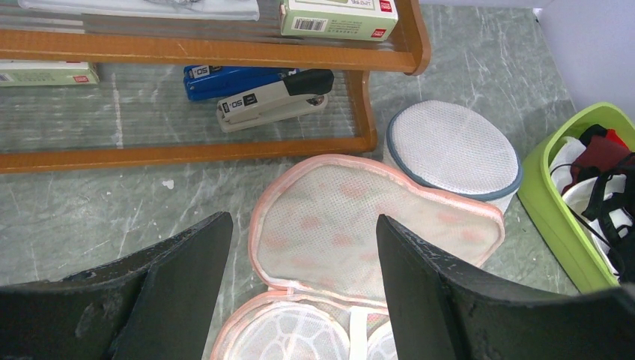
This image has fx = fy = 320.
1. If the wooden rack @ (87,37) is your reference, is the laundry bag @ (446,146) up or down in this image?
down
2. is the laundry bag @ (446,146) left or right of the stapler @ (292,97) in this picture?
right
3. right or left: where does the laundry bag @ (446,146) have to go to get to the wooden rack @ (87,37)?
left
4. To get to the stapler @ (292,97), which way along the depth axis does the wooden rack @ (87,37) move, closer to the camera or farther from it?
farther
